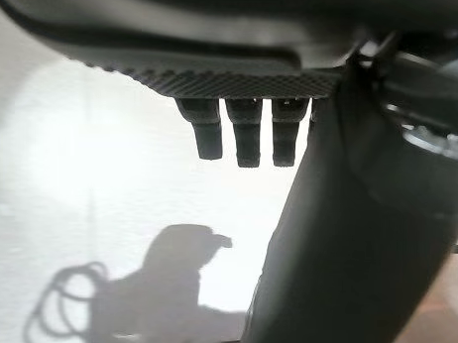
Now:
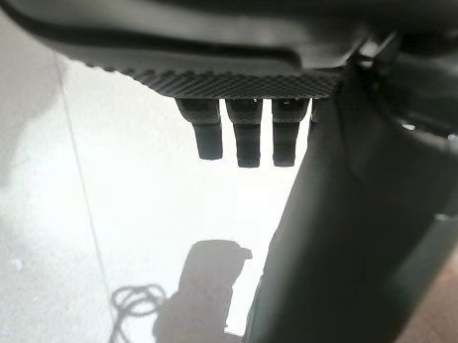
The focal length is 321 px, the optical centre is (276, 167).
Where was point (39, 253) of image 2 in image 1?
[28, 203]
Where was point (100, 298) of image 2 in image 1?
[84, 262]
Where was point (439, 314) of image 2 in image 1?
out of view
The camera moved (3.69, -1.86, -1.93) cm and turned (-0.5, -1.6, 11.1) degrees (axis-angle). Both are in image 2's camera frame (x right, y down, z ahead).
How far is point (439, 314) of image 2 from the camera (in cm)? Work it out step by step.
Same point in image 1: out of view, so can't triangulate
Depth ≈ 56.0 cm
